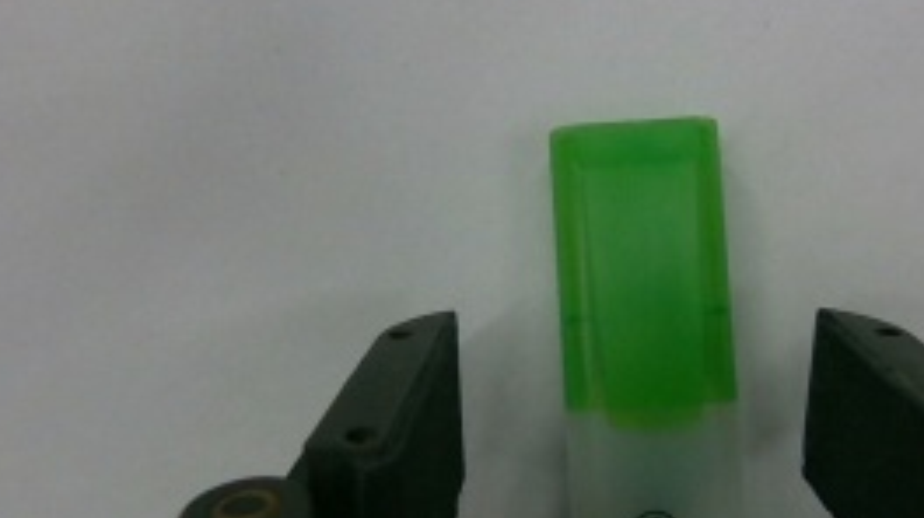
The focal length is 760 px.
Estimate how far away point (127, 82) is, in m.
0.12
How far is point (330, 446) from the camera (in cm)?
6.8
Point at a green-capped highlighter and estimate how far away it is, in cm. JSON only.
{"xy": [638, 190], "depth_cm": 11.0}
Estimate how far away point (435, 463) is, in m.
0.08
